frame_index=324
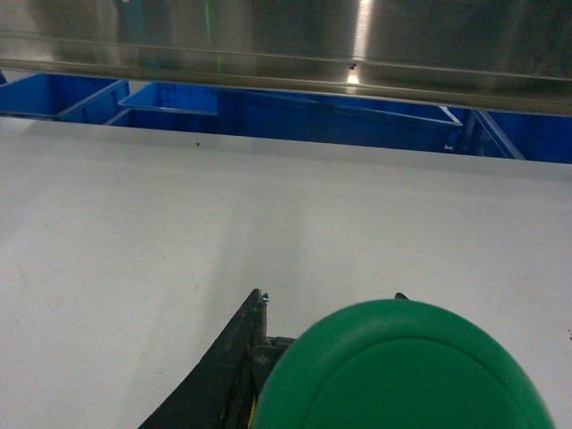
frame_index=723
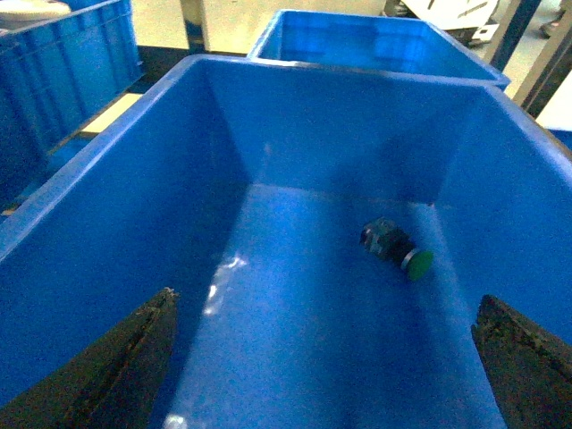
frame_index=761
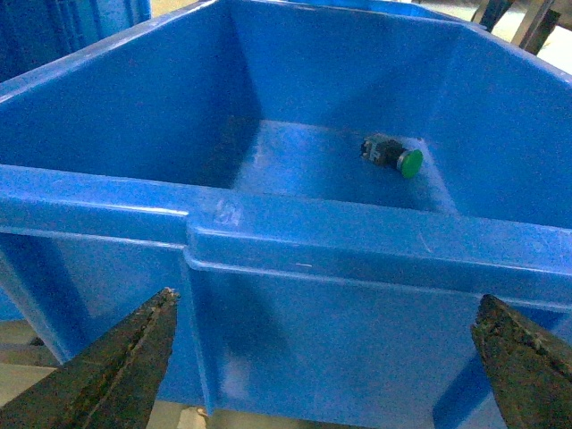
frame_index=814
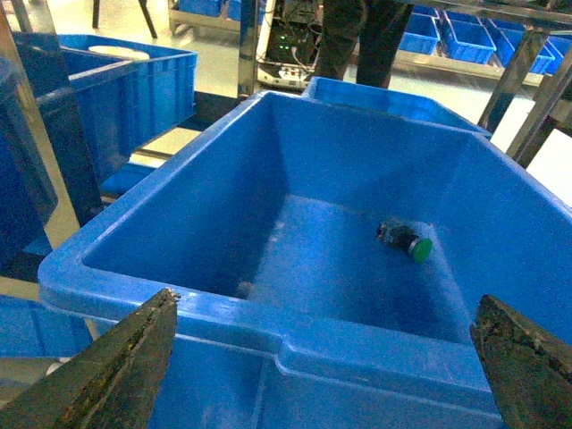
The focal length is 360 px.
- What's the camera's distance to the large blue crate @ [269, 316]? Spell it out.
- Fifteen centimetres
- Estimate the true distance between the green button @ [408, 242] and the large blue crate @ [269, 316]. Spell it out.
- Forty centimetres
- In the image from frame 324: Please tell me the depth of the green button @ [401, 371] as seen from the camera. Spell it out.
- Seven centimetres
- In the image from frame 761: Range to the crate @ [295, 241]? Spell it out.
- Ten centimetres
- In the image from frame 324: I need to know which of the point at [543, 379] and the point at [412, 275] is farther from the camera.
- The point at [412, 275]
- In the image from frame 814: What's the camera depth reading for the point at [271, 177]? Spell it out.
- Sixty-three centimetres
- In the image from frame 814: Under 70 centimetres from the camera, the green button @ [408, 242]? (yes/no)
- Yes
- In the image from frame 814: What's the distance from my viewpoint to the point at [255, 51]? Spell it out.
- Ninety centimetres
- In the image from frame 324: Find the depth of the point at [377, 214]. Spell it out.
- Thirty-five centimetres
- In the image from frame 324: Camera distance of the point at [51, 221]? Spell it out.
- Thirty-two centimetres
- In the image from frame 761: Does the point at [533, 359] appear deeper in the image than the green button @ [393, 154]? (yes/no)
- No
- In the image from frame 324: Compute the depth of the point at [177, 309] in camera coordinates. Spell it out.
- Twenty-seven centimetres
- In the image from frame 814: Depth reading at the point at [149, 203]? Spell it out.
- Twenty-three centimetres
